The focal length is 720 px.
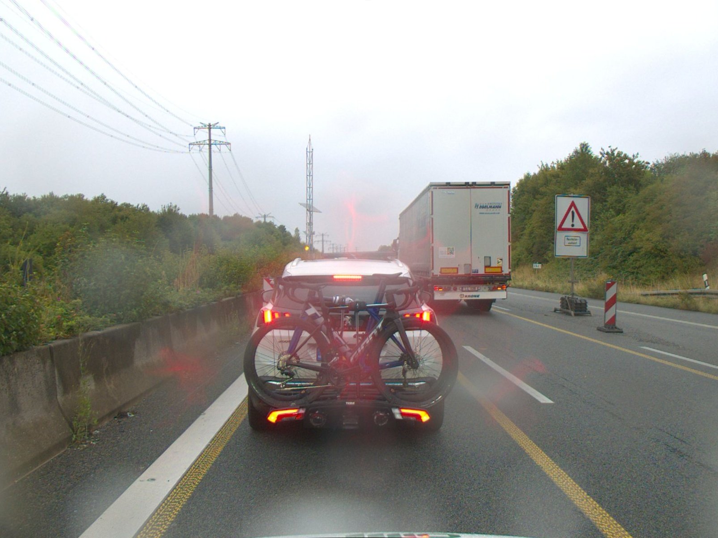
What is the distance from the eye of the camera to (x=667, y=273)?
39.1 m

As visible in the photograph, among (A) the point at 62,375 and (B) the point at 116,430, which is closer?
(A) the point at 62,375

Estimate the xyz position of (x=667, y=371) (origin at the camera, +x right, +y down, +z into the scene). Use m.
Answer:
(4.61, 1.47, 10.80)

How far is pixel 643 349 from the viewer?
44.9ft

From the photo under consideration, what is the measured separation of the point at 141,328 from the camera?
28.8ft

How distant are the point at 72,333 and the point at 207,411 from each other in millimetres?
1653

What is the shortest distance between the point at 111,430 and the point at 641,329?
1451 centimetres

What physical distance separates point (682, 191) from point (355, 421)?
41.2 metres

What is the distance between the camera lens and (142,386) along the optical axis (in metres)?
8.26

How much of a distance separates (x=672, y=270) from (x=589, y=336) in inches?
1015

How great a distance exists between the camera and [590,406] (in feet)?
26.1

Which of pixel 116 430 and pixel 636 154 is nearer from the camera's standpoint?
pixel 116 430

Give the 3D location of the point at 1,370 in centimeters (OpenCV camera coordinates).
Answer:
(-259, 70, 528)

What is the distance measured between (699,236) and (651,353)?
92.8 ft

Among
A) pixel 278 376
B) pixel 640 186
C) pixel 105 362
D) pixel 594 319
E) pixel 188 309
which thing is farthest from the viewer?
pixel 640 186

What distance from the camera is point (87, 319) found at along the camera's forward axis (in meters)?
8.15

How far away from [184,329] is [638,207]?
41.6 metres

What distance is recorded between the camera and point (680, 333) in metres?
17.0

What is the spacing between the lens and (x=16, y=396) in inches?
218

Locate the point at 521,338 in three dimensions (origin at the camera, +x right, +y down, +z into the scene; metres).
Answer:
(3.52, 1.44, 15.67)

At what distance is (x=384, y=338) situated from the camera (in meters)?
5.71

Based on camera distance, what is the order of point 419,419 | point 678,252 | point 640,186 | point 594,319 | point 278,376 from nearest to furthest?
point 419,419 → point 278,376 → point 594,319 → point 678,252 → point 640,186

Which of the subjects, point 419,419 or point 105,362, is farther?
point 105,362
